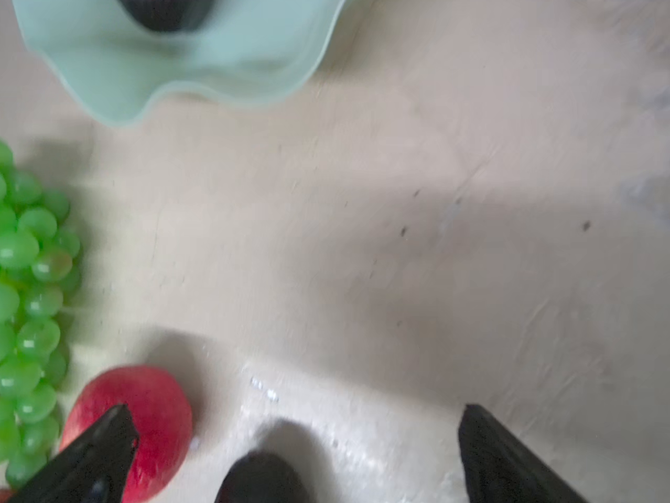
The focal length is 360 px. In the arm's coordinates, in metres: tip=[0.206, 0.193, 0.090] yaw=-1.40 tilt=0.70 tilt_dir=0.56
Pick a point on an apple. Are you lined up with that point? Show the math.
Apple: pixel (146, 388)
Spot straight below the gripper: (344, 370)
Gap right in the image ≈ -0.086 m
Gap up in the image ≈ -0.005 m
Image right, in the arm's axes = (cos(yaw), sin(yaw)) = (cos(-1.40), sin(-1.40)) = (0.170, -0.985)
Image up, in the arm's axes = (-sin(yaw), cos(yaw)) = (0.985, 0.170)
Move = gap right × image right + gap up × image up = -0.086 × (0.170, -0.985) + (-0.005) × (0.985, 0.170) = (-0.020, 0.084) m
New position = tip + move = (0.206, 0.193) + (-0.020, 0.084) = (0.186, 0.277) m
Distance to move = √((-0.020)² + 0.084²) = 0.086 m
Lined up (within 0.02 m)? 0.086 ≥ 0.02, so no
